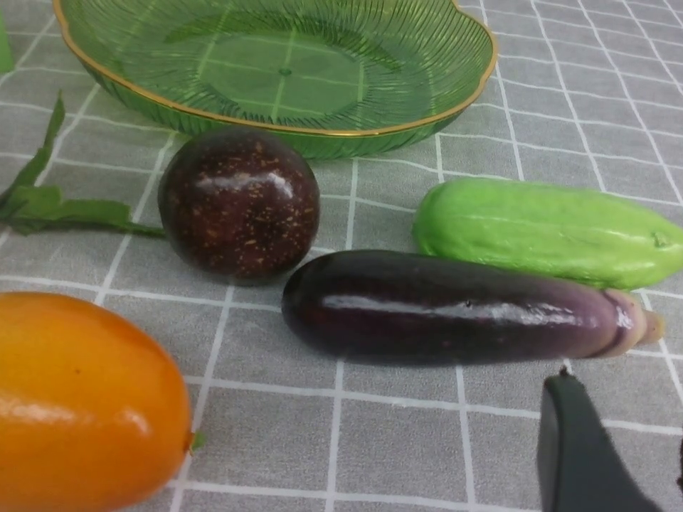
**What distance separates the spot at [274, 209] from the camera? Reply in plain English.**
From where the picture was taken, the spot at [274, 209] is about 24.7 centimetres away.

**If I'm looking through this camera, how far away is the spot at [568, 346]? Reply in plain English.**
The spot at [568, 346] appears at a camera distance of 25.1 centimetres.

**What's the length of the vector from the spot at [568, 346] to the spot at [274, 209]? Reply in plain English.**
A straight line from the spot at [568, 346] to the spot at [274, 209] would be 12.7 centimetres long.

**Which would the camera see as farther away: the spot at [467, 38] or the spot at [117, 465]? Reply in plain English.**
Comparing how far the spot at [467, 38] and the spot at [117, 465] are from the camera, the farther is the spot at [467, 38].

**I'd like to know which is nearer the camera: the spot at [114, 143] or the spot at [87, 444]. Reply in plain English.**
In this photo, of the spot at [114, 143] and the spot at [87, 444], the one closer to the camera is the spot at [87, 444].

